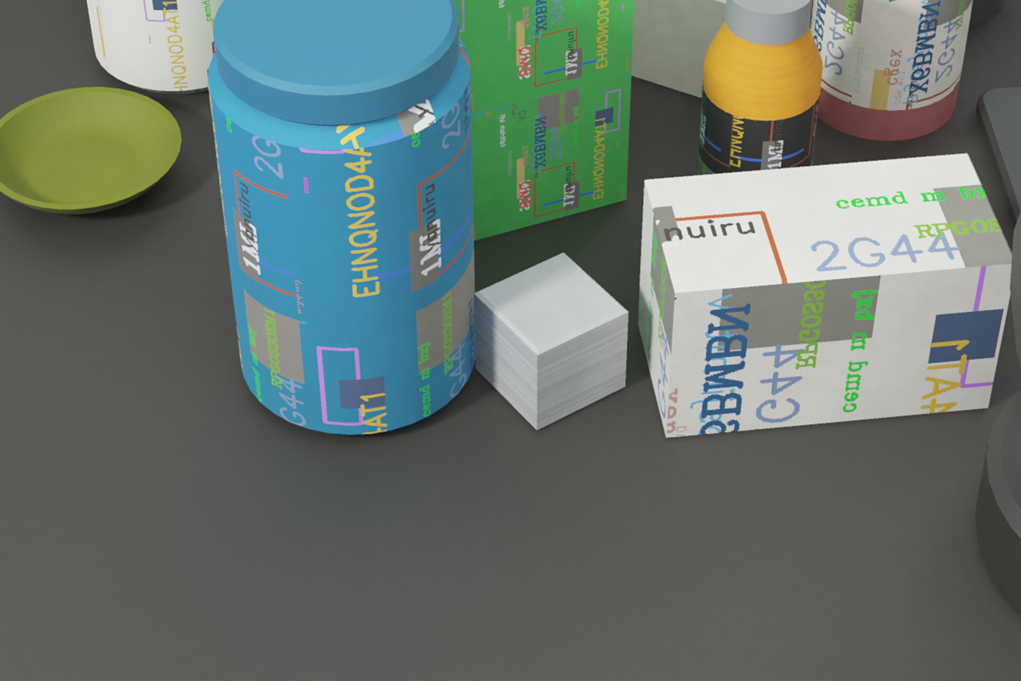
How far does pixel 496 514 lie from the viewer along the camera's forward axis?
74.4 cm

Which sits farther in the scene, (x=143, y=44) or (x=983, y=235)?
(x=143, y=44)

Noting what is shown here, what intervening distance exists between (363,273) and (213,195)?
0.170m

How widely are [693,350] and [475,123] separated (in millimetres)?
128

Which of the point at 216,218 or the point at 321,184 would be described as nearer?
the point at 321,184

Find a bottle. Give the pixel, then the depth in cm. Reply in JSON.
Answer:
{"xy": [760, 89], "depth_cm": 79.3}

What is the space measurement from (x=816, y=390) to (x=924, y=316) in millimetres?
45

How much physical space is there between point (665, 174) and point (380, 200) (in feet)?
0.677

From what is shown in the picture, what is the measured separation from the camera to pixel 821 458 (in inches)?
30.00

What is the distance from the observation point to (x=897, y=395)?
769mm

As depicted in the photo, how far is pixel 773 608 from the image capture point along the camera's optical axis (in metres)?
0.714

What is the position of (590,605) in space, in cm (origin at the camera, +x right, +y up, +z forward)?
(2.5, -8.4, 71.5)

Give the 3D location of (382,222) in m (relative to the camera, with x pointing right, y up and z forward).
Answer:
(-0.040, 0.037, 0.703)

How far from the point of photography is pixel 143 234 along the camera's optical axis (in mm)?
850

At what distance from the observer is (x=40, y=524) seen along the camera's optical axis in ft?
2.433

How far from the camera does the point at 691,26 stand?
0.890 m

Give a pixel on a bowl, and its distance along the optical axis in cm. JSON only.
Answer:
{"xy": [85, 149], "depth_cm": 88.2}

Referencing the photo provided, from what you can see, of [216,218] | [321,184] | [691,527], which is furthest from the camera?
[216,218]

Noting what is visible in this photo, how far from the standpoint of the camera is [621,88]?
32.48 inches
